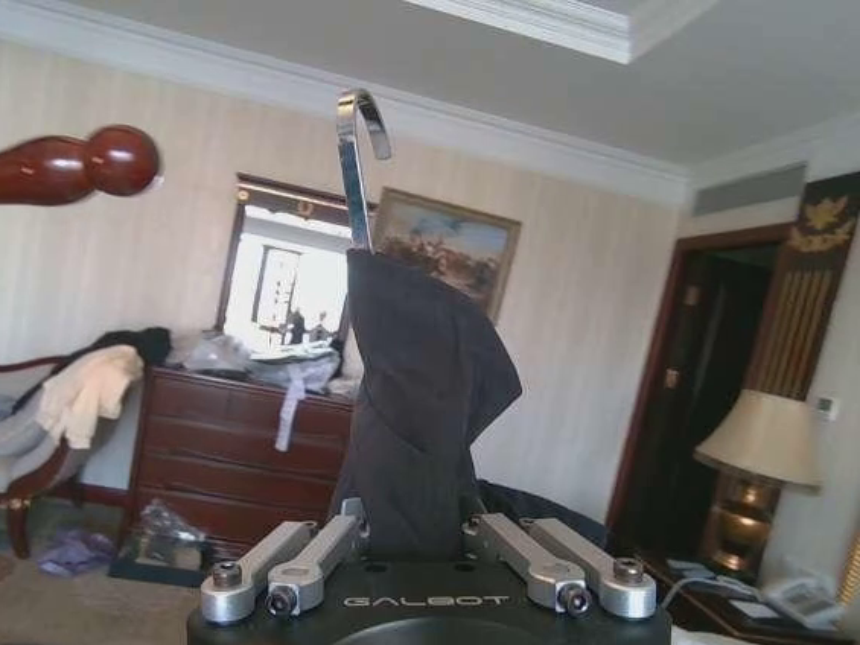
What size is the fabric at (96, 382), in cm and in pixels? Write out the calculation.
Physical size ≈ 48.2 cm
Opposite edges: (49, 432), (130, 347)
Apparent size = √((130 − 49)² + (432 − 347)²) = 117 px
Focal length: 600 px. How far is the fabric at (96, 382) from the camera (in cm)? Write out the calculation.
Distance from the camera = focal length × physical size / apparent size = 600 × 48.2 / 117 = 247.2 cm
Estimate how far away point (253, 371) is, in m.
2.949
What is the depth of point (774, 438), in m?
2.221
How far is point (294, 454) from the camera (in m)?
2.936
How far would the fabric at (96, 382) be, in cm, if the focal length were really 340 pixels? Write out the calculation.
Distance from the camera = focal length × physical size / apparent size = 340 × 48.2 / 117 = 140.1 cm
